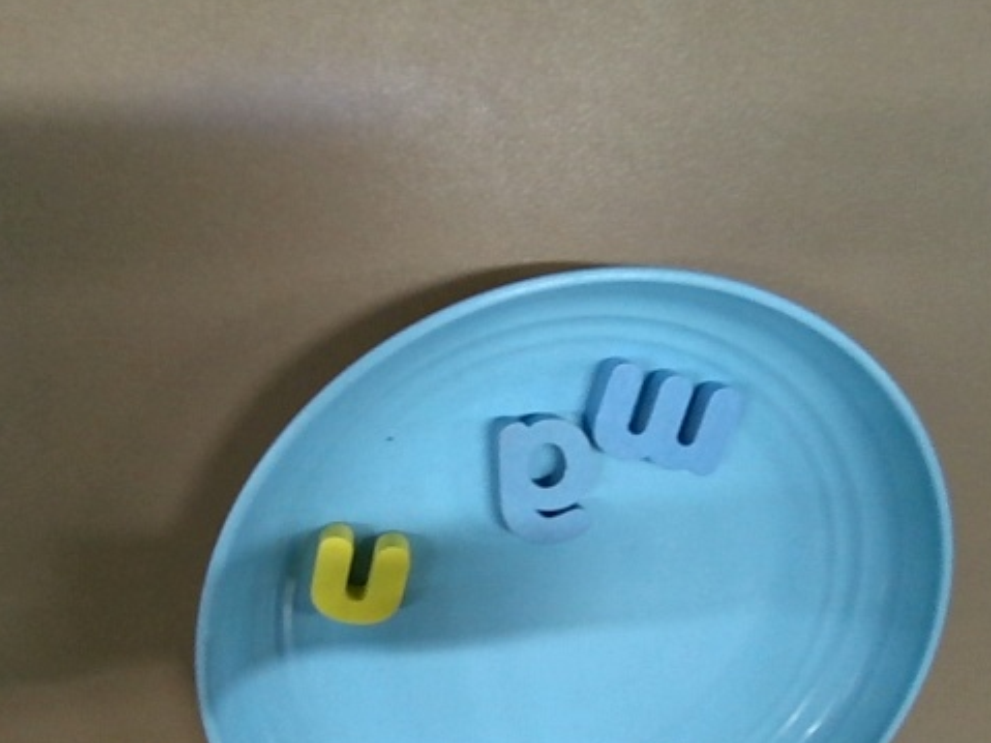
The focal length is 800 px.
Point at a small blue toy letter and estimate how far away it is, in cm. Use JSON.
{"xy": [547, 456], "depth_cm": 20.2}
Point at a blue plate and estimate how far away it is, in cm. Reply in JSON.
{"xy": [739, 617], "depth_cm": 23.0}
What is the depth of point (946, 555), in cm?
20.7
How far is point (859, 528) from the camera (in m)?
0.22
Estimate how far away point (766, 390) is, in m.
0.20
